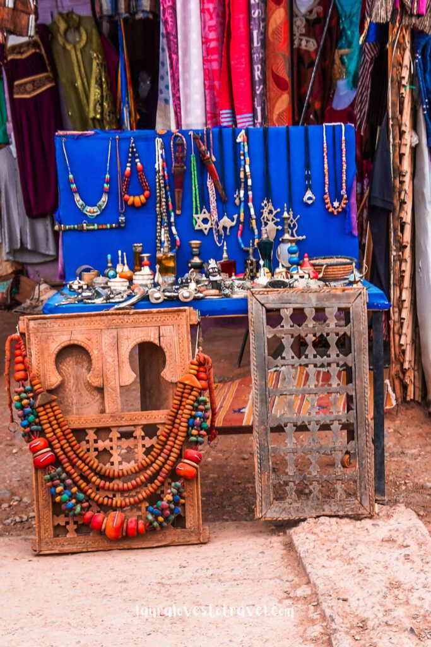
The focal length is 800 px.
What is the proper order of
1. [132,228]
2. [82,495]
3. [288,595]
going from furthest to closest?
1. [132,228]
2. [82,495]
3. [288,595]

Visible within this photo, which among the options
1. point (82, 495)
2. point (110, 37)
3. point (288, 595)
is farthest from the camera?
point (110, 37)

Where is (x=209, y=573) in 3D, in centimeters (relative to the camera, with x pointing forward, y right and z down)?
(347, -3, 109)

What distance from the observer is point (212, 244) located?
4.77 m

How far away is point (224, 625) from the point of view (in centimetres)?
298

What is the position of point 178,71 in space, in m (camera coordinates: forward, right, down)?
(5.59, -0.26, -1.77)

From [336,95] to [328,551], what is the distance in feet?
12.4

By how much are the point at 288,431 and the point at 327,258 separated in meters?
1.03

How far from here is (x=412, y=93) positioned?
548 centimetres

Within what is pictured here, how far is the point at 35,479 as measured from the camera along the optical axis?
3.88 metres

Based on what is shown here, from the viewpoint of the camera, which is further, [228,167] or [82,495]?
[228,167]

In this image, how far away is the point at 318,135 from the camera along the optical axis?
4770 millimetres

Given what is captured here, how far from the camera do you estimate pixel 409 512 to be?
155 inches

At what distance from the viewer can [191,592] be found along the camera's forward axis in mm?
3273

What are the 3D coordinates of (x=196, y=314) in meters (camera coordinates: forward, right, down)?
(3.91, -0.09, -0.04)

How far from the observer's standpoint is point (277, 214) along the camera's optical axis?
4.77 metres

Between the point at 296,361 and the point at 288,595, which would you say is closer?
the point at 288,595

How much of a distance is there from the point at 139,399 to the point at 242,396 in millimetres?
1333

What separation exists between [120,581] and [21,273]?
527 centimetres

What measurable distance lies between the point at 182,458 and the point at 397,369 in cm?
242

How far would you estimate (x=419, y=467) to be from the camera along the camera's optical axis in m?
5.09

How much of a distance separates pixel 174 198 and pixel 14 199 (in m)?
3.39
